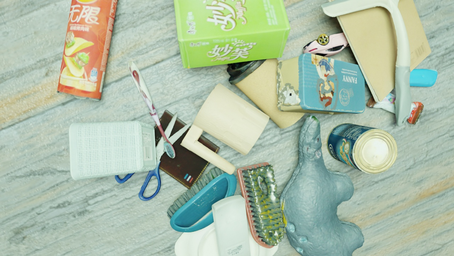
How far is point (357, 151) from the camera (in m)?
0.527
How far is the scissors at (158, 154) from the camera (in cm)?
57.7
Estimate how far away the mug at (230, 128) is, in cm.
55.3
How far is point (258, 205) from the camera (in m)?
0.543
